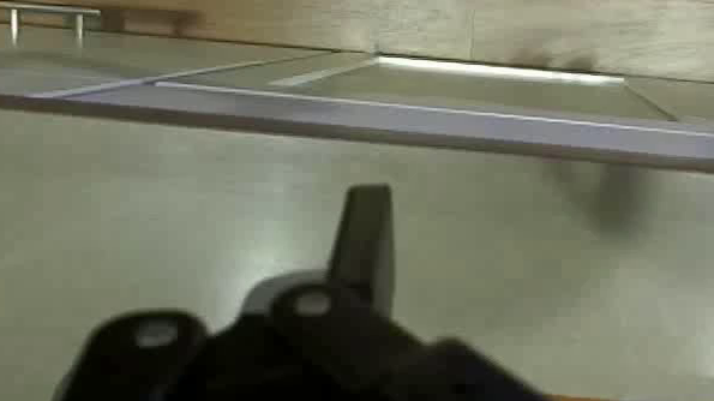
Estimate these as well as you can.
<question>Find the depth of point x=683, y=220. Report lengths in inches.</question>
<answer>12.9 inches</answer>
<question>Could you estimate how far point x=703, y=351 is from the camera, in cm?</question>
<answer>33.3 centimeters</answer>
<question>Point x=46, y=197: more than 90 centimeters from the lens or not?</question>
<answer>no</answer>
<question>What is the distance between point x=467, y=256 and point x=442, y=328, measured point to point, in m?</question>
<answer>0.031 meters</answer>
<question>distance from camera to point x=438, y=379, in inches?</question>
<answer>3.8 inches</answer>
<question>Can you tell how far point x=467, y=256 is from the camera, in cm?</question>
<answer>34.7 centimeters</answer>
